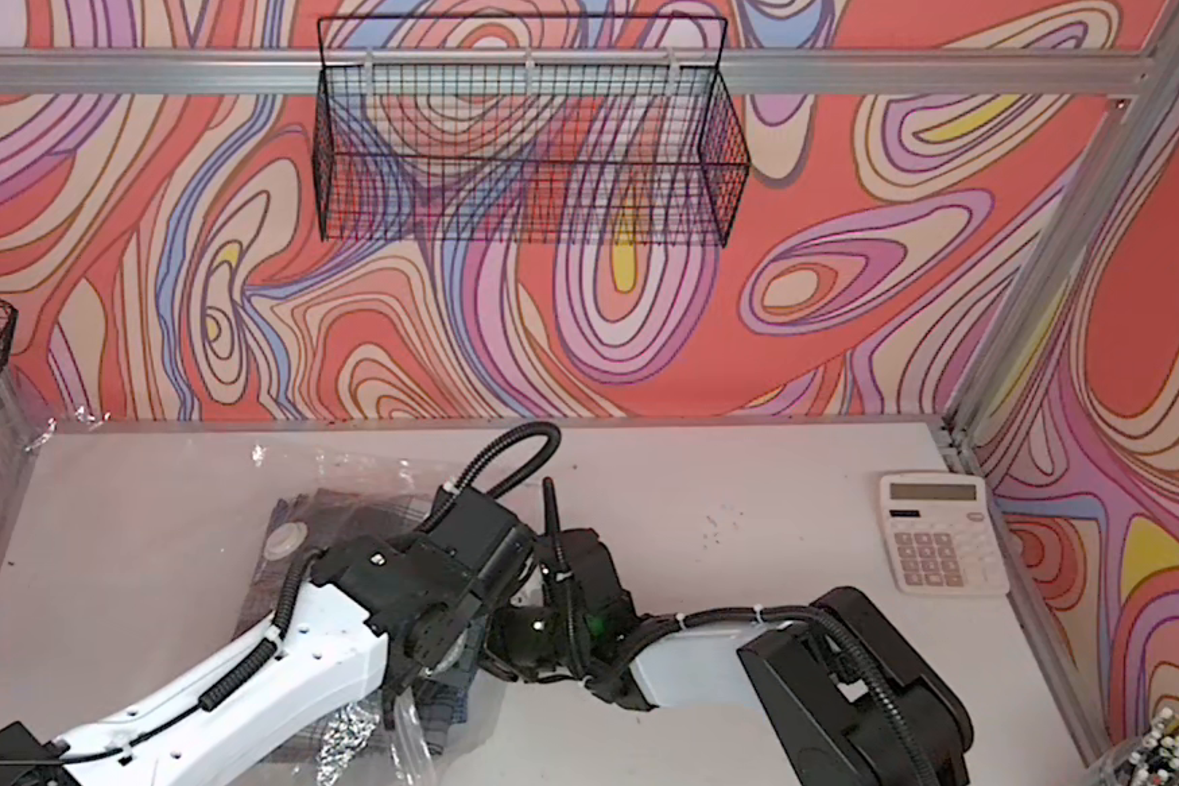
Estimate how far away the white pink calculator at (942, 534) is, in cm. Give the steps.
Actual size: about 12.5 cm
Endpoints: (887, 544), (996, 525)
Size in pixels = sqrt((996 - 887)^2 + (544 - 525)^2) = 111 px
Focal length: about 990 px
Distance from the camera = focal length * actual size / size in pixels = 990 * 12.5 / 111 = 111.5 cm
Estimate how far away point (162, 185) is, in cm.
102.2
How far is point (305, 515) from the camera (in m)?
1.069
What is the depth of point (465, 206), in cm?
105.0
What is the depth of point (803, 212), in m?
1.039
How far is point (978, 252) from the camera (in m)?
1.091
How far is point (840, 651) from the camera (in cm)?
65.0
